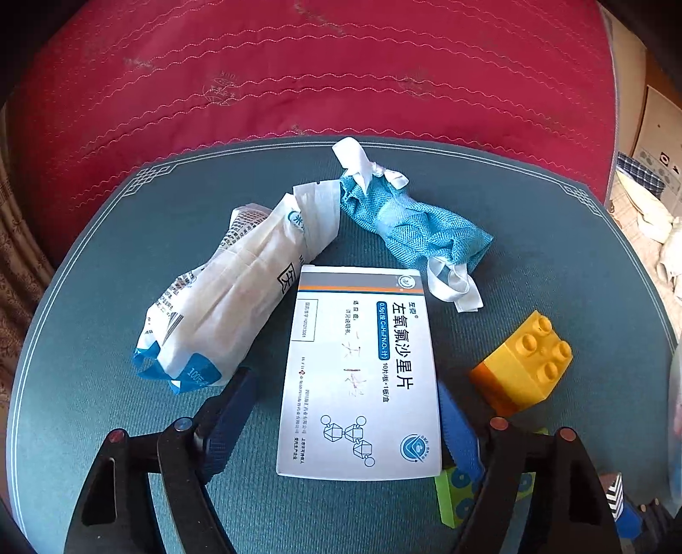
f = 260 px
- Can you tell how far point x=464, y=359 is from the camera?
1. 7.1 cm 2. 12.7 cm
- 2.
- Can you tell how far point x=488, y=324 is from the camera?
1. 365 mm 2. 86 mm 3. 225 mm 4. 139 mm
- 4.
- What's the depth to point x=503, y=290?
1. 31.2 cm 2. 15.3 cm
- 2.
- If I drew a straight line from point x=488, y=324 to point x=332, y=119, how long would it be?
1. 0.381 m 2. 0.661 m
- 1.
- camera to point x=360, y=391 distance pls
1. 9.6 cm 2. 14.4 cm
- 1.
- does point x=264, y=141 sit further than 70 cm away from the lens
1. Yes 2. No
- 2.
